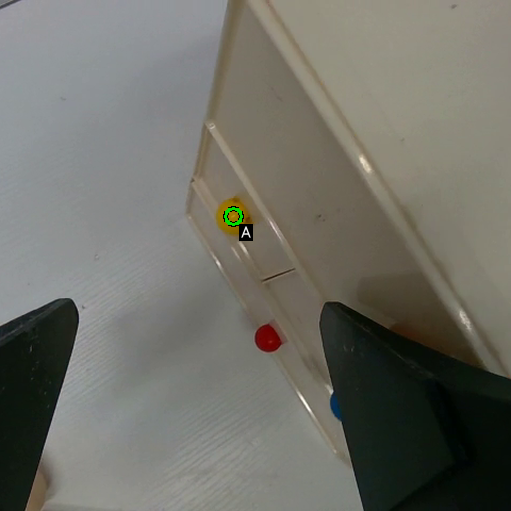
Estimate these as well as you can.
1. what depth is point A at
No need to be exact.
Approximately 194 millimeters
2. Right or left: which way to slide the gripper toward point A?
Right
